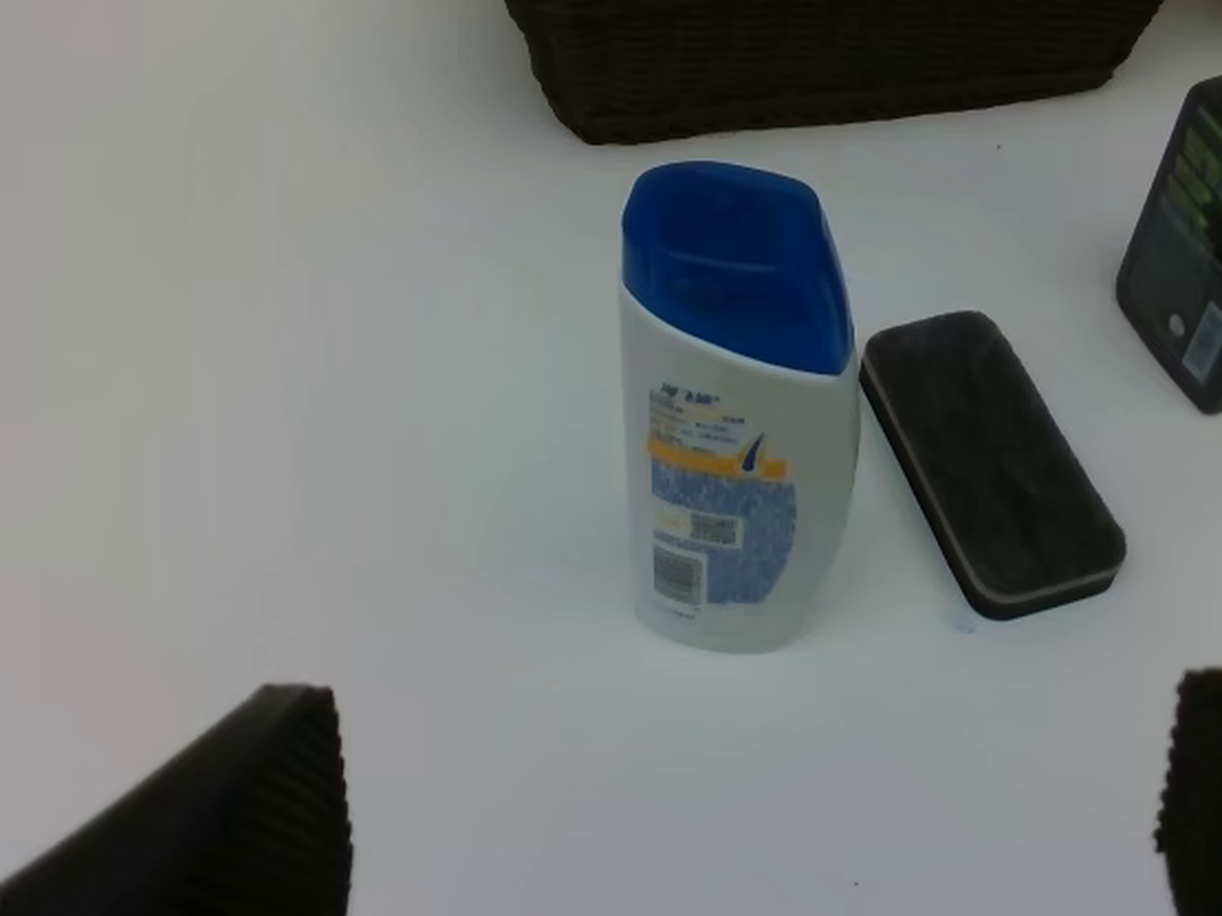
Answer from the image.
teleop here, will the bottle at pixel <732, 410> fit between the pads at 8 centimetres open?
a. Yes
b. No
a.

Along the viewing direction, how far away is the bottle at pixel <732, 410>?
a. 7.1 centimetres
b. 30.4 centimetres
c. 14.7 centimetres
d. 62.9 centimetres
b.

